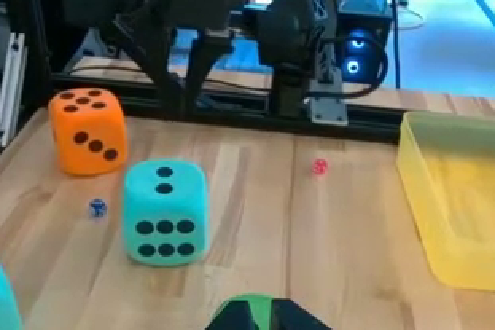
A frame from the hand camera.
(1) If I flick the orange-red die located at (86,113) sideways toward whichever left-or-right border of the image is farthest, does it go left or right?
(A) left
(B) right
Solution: B
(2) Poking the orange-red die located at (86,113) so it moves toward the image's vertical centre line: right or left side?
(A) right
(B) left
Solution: B
